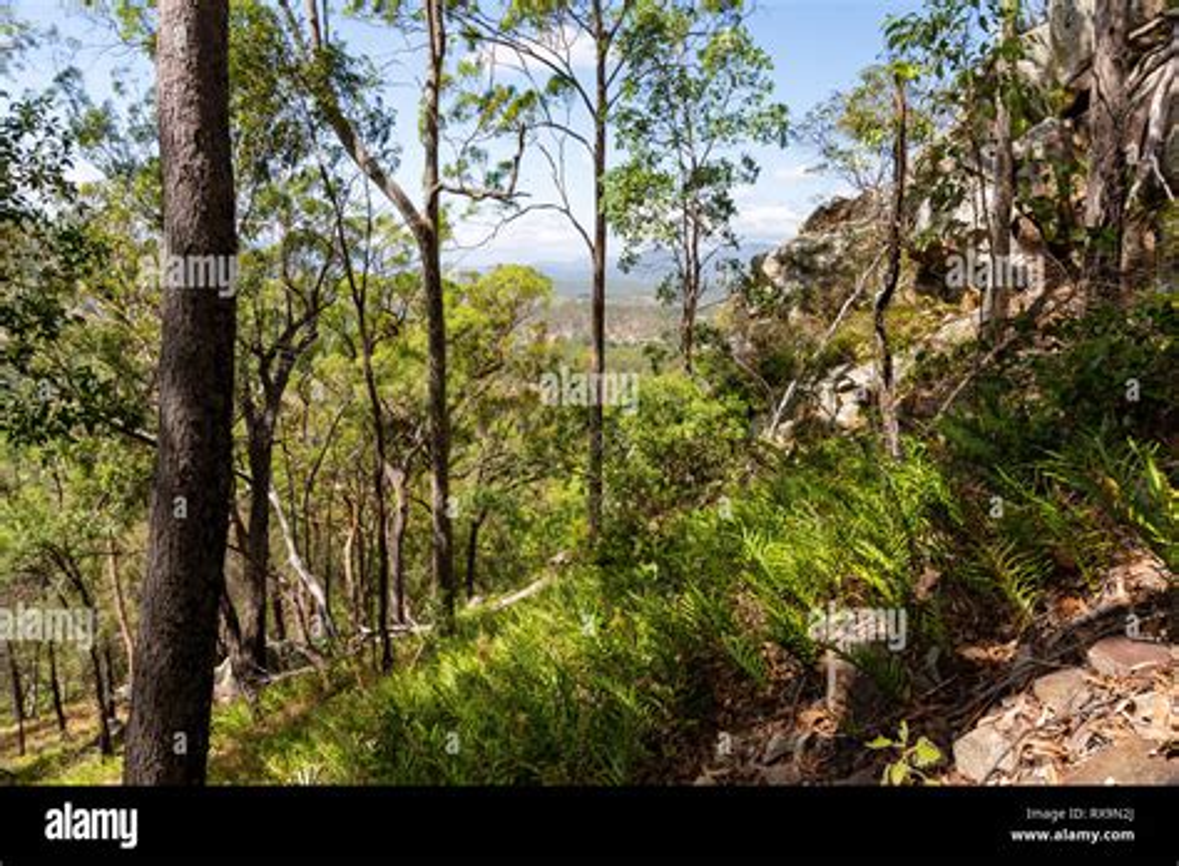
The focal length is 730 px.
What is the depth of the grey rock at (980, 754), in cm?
308.4
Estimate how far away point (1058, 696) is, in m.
3.137
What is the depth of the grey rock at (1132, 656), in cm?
308.8
